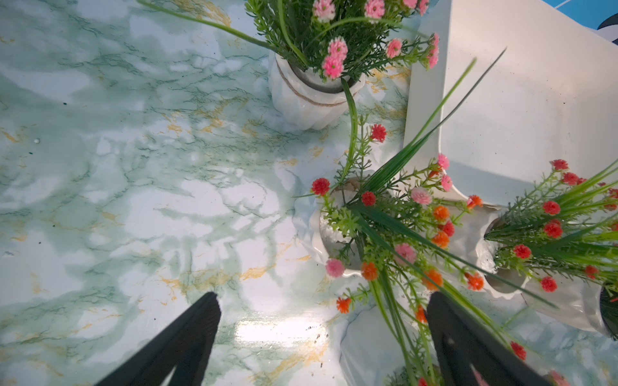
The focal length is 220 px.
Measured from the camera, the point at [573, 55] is 32.8 centimetres away.
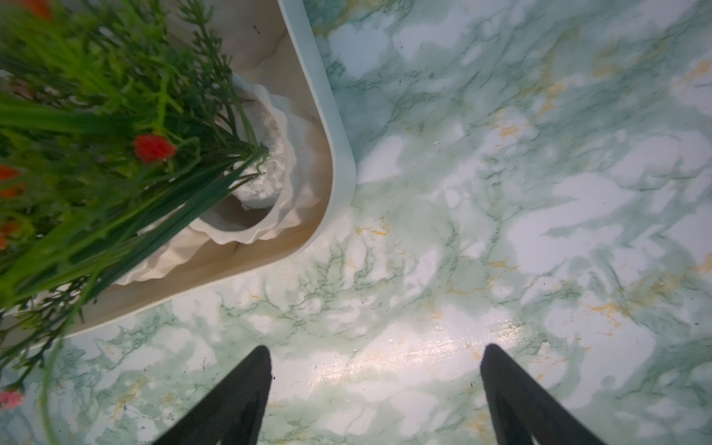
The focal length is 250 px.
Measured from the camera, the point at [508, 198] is 19.0 centimetres away.
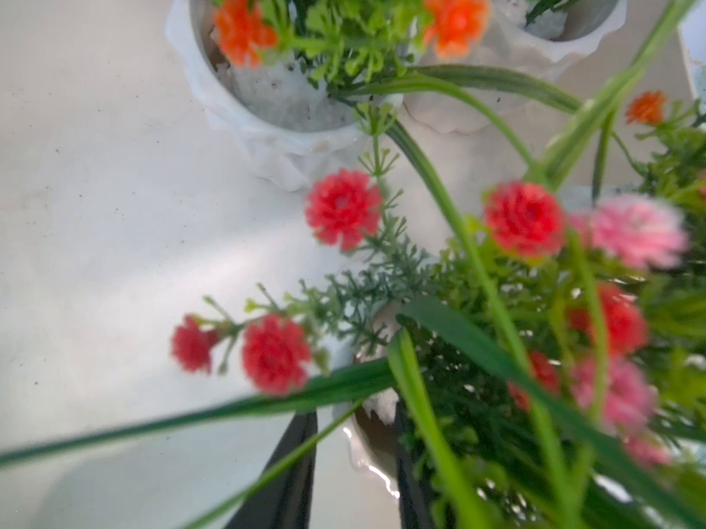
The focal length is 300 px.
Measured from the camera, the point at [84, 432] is 15.7 centimetres away.
